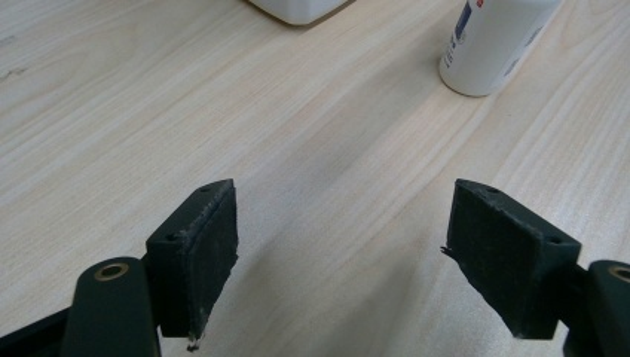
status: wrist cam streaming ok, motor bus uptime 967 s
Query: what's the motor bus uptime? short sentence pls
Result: The motor bus uptime is 967 s.
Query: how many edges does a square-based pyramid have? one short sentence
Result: A square-based pyramid has eight edges.
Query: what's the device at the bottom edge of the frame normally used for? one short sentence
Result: It's used for grasping and holding objects.
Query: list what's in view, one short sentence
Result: Two black gripper fingers, a white cylindrical container with printing on it, part of another white object, and a light wood-grain surface.
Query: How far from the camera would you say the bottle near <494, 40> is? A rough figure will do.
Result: ~13 cm
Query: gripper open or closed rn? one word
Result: Open
